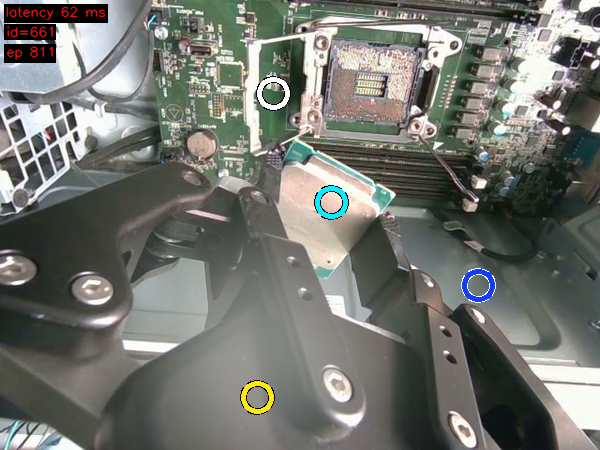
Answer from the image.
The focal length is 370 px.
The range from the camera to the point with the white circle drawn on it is 248 mm.
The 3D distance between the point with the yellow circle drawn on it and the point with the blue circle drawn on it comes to 209 mm.
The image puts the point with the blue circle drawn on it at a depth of 233 mm.
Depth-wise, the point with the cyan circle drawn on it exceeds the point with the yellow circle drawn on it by 78 mm.
